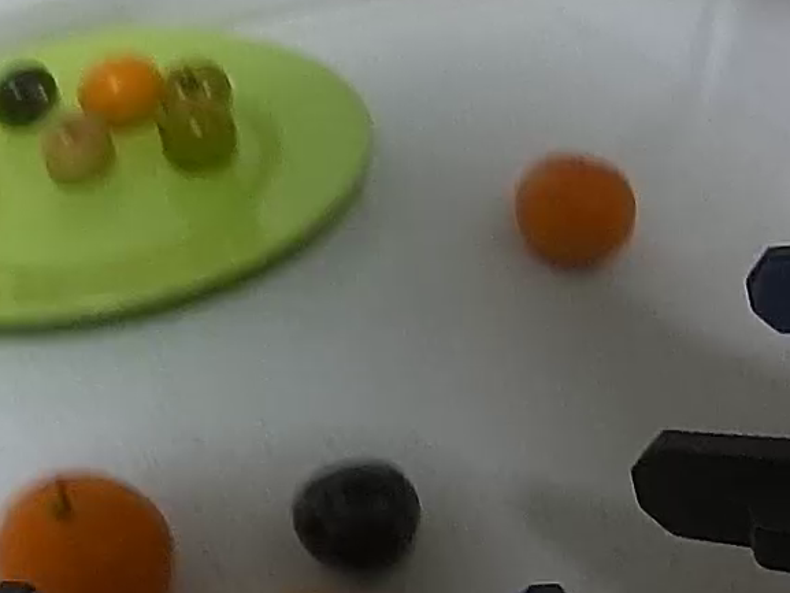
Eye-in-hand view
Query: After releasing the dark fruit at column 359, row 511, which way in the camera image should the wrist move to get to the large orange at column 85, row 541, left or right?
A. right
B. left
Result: B.
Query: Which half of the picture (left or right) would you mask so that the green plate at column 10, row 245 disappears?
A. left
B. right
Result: A.
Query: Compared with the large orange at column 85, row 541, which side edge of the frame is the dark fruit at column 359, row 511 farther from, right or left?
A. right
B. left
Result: B.
